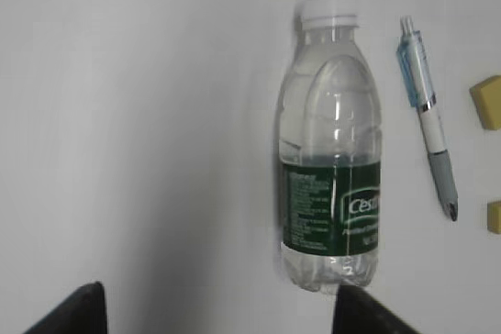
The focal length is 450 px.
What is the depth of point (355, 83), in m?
0.253
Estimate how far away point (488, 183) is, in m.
0.328
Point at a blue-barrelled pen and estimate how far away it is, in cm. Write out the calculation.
Pixel: (428, 117)
Opposite edges: (402, 17), (453, 220)
Span in pixels = sqrt((453 - 402)**2 + (220 - 17)**2) = 209 px
True span ~ 14.5 cm
Depth = focal length * true span / span in pixels = 450 * 14.5 / 209 = 31.2 cm
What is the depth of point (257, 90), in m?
0.293
